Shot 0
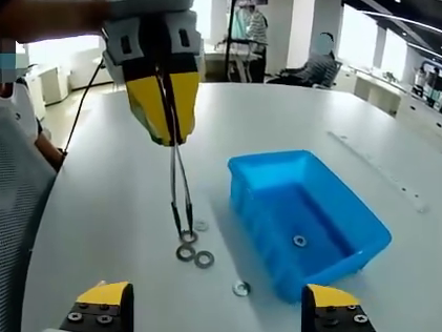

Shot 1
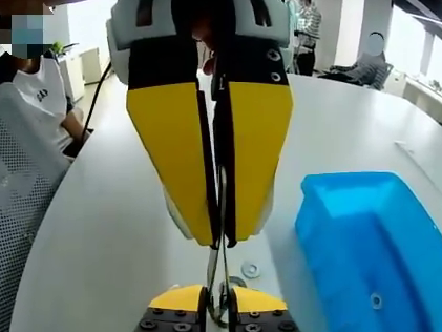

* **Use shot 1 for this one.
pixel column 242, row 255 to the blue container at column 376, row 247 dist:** 0.133 m
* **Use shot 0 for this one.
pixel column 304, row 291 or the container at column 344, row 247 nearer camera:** Pixel column 304, row 291
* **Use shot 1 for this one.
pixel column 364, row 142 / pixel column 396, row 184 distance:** 0.192 m
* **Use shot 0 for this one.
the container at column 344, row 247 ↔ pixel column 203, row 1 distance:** 4.197 m
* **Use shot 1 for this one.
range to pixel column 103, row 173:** 0.243 m
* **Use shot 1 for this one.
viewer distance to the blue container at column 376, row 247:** 0.163 m
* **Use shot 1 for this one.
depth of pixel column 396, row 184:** 0.172 m
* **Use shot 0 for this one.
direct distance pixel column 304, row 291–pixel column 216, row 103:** 0.533 m
